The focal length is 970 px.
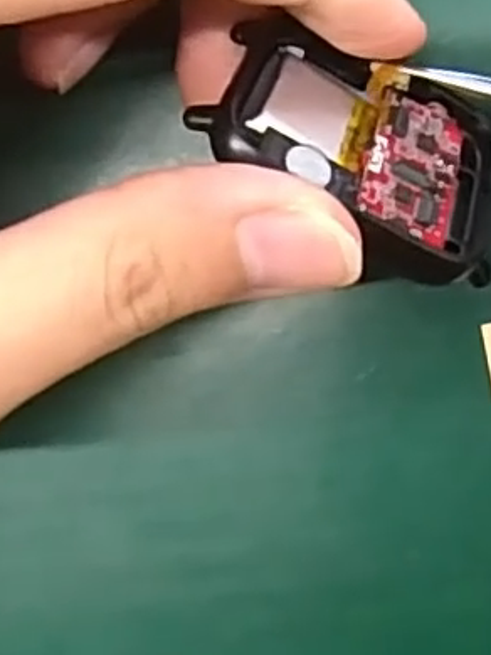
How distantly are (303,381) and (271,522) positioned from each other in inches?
0.98

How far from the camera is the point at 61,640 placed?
6.91 inches

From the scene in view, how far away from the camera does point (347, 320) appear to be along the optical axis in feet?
0.531

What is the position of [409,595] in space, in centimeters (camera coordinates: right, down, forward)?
(2.8, 4.5, 16.8)

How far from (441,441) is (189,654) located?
0.056m

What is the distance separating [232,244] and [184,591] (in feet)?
0.238

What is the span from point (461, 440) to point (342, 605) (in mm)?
34

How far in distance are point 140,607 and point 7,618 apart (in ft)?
0.075

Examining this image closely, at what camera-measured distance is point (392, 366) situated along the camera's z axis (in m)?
0.163

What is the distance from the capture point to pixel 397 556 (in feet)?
0.548

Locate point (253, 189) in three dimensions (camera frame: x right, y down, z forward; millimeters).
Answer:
(1, -18, 124)

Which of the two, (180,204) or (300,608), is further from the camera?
(300,608)

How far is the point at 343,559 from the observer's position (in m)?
0.168

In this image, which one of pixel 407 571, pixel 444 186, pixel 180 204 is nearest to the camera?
pixel 180 204

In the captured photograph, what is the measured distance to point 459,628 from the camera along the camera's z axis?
167 millimetres

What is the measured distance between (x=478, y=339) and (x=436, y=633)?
50 mm

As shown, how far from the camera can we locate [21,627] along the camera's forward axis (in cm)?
17.6

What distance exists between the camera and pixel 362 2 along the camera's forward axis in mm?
134

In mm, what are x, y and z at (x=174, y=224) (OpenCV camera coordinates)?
(-9, -13, 124)

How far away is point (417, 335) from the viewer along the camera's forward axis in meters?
0.162

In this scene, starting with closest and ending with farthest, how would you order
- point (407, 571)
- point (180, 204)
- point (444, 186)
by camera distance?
1. point (180, 204)
2. point (444, 186)
3. point (407, 571)

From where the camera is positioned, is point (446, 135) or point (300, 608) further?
point (300, 608)
